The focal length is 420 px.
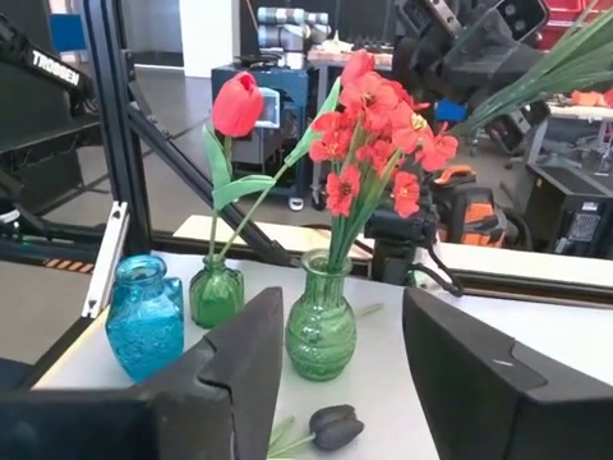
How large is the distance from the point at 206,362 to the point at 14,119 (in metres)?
2.81

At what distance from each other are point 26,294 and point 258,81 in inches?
63.51

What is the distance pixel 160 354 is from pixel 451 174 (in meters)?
1.62

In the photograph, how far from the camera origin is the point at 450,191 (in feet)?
5.49

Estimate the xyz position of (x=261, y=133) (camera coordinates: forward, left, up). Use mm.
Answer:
(2500, 275, 583)

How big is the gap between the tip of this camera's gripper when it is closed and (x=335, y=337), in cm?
30.5

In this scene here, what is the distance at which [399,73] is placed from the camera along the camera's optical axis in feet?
1.41

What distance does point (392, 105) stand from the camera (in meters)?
0.27

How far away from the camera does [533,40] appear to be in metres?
0.38

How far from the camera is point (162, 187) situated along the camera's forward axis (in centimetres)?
290.8

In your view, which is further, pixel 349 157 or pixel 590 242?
pixel 590 242

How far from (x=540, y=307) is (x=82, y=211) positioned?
8.833 feet

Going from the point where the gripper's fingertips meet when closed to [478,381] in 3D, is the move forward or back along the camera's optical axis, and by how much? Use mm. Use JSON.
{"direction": "back", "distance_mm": 41}

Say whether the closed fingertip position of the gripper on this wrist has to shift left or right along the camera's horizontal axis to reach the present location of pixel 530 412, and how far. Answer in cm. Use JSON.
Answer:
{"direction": "right", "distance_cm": 2.0}

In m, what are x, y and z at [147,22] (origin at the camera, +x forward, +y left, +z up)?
(4.926, 1.907, 2.488)

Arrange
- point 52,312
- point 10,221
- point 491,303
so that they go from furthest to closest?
1. point 52,312
2. point 10,221
3. point 491,303

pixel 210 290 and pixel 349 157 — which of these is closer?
pixel 349 157

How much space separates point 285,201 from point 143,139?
2.38 meters

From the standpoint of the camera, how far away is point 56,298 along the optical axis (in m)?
1.83

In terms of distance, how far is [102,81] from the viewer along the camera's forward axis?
0.47m

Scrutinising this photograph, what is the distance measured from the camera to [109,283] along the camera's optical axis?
1.732 ft

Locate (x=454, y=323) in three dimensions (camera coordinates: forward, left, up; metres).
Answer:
(0.082, -0.030, -0.019)

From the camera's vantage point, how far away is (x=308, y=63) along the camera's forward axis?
8.043 feet

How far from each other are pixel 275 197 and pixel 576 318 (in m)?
2.50

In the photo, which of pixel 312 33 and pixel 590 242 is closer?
pixel 590 242

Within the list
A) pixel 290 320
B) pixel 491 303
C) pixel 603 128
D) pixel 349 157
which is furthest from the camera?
pixel 603 128

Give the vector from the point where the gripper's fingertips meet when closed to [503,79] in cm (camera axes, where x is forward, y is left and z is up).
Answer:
(20.1, -13.8, 13.3)
